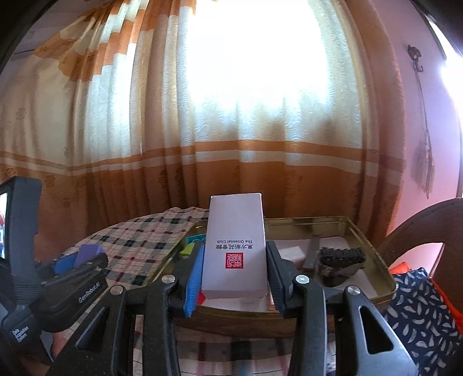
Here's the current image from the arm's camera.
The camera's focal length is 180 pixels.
- From where the camera stands, is the purple block at (x=87, y=251) or the white carton at (x=235, y=256) closer?
= white carton
- What is the depth value of the tin tray at (x=206, y=319), in cm? Number only.
= 14.8
- The white carton at (x=235, y=256) — how wide is it in reality, in cm? Number only.
= 3.9
